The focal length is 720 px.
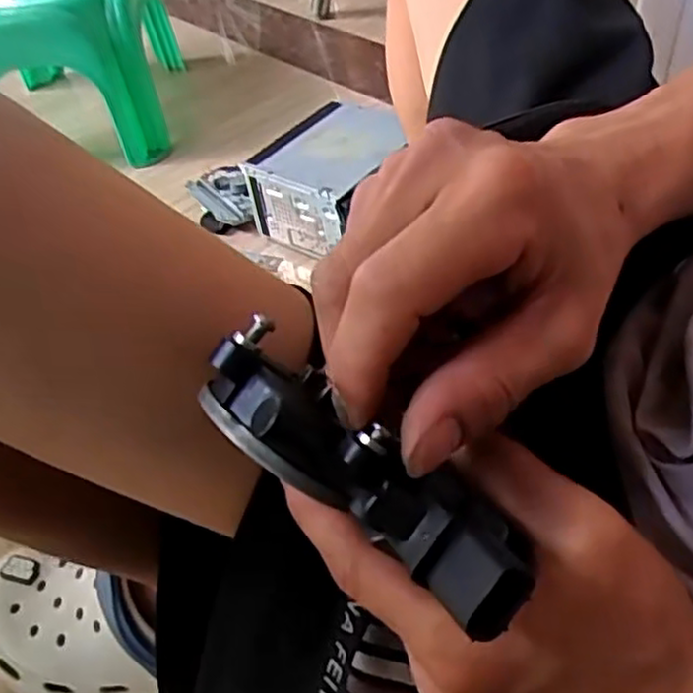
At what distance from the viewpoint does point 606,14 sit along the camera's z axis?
1.444 ft

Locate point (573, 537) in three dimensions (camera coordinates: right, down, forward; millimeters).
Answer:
(68, 57, 214)

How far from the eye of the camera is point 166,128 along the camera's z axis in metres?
1.011

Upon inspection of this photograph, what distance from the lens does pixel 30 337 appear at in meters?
0.231

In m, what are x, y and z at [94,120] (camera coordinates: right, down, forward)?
(-0.381, -0.341, 1.086)

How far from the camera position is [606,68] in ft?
1.425

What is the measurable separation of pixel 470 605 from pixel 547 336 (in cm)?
7.8

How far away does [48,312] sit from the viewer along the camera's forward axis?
23.0cm

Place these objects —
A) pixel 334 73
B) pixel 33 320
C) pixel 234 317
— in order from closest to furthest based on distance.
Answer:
1. pixel 33 320
2. pixel 234 317
3. pixel 334 73

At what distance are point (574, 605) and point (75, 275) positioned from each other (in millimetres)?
187

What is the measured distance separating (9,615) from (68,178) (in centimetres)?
39.1

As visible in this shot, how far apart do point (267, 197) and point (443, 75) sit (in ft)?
1.170

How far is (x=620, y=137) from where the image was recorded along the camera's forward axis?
10.09 inches

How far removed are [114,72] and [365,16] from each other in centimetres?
47.7

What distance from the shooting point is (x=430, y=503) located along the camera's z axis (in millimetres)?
202

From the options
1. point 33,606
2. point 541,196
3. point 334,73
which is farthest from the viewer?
point 334,73

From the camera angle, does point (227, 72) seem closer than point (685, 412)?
No

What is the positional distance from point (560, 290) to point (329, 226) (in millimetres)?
592

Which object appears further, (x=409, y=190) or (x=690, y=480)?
(x=690, y=480)

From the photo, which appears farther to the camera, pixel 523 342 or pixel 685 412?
pixel 685 412

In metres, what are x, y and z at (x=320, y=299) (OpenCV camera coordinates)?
(-0.008, -0.013, 0.206)

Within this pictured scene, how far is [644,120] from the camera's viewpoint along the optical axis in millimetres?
264

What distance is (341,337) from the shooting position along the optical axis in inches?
7.57
